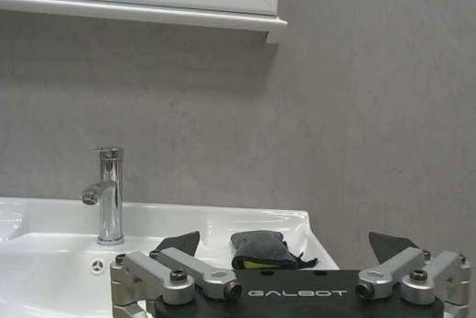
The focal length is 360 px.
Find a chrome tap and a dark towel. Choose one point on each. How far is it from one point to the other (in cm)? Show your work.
Chrome tap: pixel (109, 195), depth ≈ 66.9 cm
Dark towel: pixel (263, 248), depth ≈ 58.8 cm
Gap across the image ≈ 30.2 cm
Depth gap = 66.9 - 58.8 = 8.1 cm
Straight-line distance = sqrt(gap across the image^2 + depth gap^2) = sqrt(30.2^2 + 8.1^2) = 31.3 cm
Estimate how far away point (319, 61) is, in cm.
76.9
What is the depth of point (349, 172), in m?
0.789
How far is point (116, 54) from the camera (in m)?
0.736
